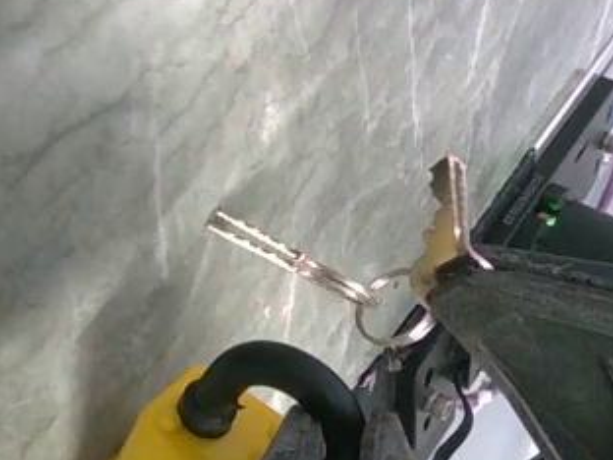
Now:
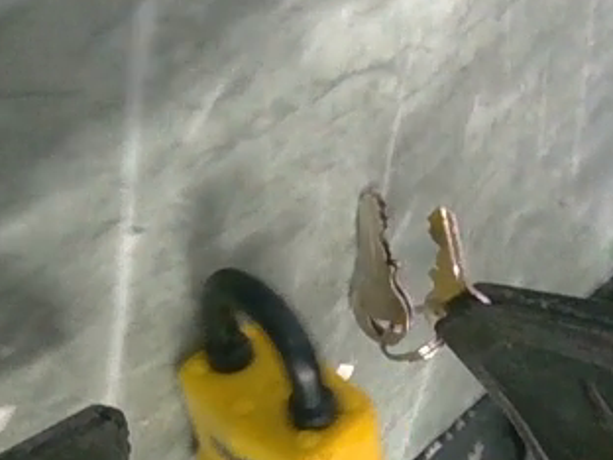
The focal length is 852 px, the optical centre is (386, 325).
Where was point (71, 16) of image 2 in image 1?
out of view
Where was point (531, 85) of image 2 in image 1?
[340, 58]
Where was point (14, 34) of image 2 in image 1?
out of view
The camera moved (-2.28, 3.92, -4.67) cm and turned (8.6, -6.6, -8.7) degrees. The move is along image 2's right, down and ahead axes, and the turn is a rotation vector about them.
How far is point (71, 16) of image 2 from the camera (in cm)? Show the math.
In image 1: out of view, so can't triangulate
Depth ≈ 13.0 cm
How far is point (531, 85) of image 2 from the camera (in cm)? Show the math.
In image 1: (340, 58)
Lens distortion: small
Without the rotation = (340, 58) rotated by (-8.6, 6.6, 8.7) degrees = (468, 196)
Disparity in y = 196 − 85 = 111 px
Pixels from centre = 196 − 325 = -129 px
Depth = (focal length × move down − pixels from centre × move ahead) / disparity = (852 × 3.92 − (-129) × (-4.67)) / 111 = (3339.84 − 602.43) / 111 = 2737.41 / 111 = 24.7 cm
